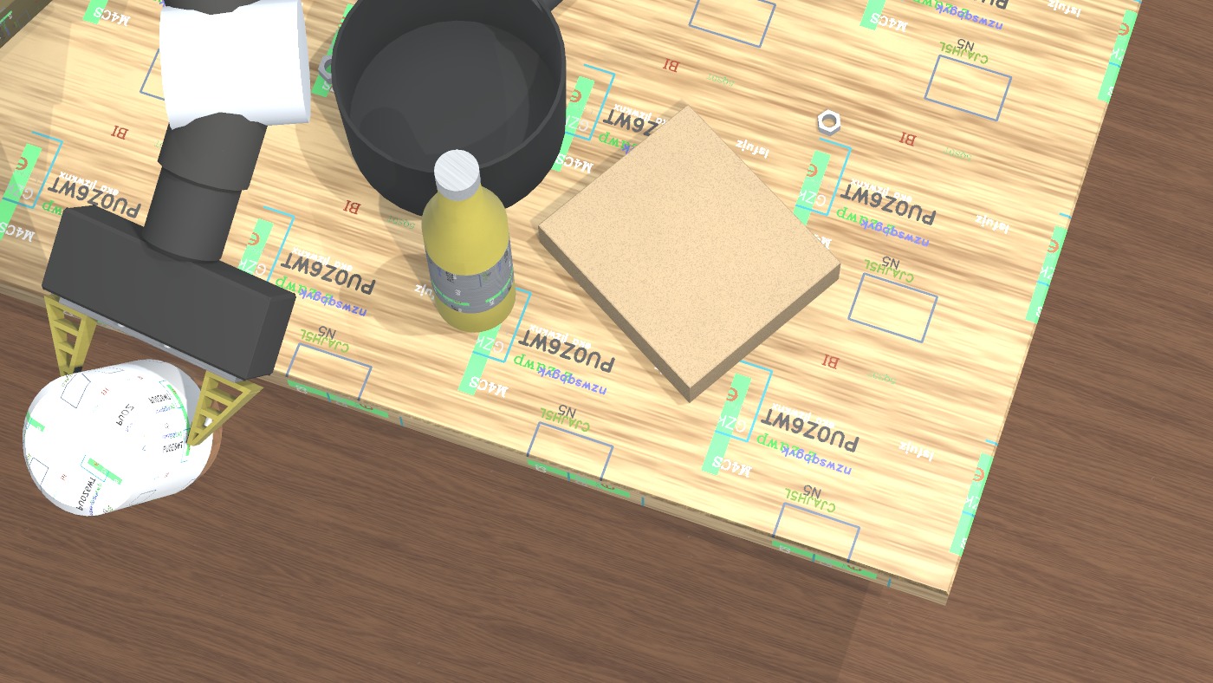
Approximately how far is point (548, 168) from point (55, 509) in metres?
0.986

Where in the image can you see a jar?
[116,436]

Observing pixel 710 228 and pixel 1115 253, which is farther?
pixel 1115 253

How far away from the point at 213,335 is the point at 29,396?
132.8 centimetres

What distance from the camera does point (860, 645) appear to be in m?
3.119

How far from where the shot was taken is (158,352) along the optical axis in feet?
10.610

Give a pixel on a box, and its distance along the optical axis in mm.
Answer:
(689, 252), 2328 mm

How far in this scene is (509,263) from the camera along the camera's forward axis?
7.462 feet

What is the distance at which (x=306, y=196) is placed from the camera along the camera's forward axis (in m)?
2.385

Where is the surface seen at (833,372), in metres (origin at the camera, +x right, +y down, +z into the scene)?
(0.165, 0.022, 2.331)

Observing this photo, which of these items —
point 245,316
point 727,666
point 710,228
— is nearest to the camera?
point 245,316

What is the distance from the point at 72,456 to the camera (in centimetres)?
194.2

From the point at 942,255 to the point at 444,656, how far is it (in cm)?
93.7

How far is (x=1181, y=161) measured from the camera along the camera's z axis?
3.289 meters

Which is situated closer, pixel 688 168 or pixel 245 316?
pixel 245 316

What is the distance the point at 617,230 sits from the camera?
2.335 metres

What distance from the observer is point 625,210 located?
234.0 cm

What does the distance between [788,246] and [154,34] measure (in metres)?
0.513

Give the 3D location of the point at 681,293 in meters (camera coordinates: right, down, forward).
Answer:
(0.054, -0.035, 2.317)
